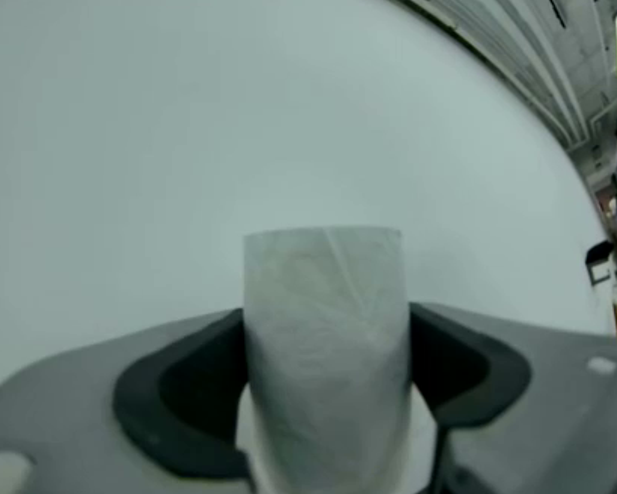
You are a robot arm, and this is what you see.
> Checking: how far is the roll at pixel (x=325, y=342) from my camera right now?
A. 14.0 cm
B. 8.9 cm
B
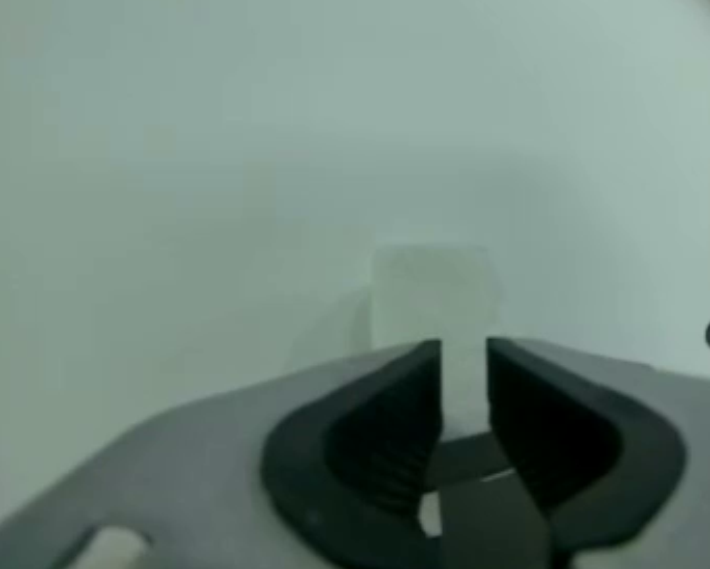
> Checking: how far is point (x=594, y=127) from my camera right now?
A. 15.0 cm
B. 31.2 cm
B
